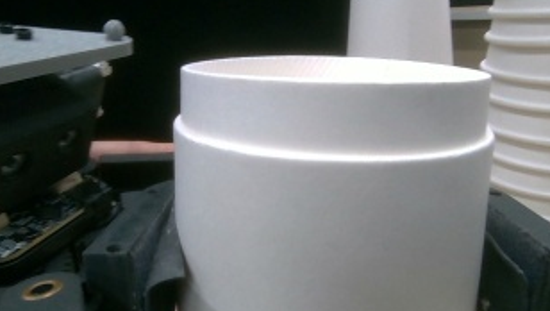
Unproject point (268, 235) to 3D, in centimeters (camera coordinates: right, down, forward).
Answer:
(-0.1, 1.2, 5.9)

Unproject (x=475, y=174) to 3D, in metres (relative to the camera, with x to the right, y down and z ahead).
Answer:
(0.033, 0.003, 0.063)

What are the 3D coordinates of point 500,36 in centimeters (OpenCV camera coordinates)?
(11.9, -6.2, 20.4)

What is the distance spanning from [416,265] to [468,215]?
13mm

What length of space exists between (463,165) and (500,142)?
0.180 m

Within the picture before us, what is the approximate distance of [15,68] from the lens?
98mm

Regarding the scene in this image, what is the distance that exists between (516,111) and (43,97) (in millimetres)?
213

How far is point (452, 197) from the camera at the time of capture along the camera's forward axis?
2.39 inches

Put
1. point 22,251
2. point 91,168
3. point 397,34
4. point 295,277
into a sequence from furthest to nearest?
1. point 397,34
2. point 91,168
3. point 22,251
4. point 295,277

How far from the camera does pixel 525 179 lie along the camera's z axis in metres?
0.204

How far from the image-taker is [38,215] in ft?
0.395

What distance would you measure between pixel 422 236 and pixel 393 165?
0.044 ft

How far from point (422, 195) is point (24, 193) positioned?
0.115 m

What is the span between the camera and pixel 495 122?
21.4cm

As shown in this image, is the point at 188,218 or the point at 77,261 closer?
the point at 188,218

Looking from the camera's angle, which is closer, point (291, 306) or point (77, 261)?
point (291, 306)

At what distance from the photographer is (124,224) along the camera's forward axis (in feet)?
0.245

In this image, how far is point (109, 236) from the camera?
2.73 inches

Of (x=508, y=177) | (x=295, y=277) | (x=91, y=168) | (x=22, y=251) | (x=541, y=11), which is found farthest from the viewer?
(x=508, y=177)

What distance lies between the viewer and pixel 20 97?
112mm

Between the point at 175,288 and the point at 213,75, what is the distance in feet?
0.143

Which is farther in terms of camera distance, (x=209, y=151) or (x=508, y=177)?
(x=508, y=177)

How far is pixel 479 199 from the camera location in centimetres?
6.6
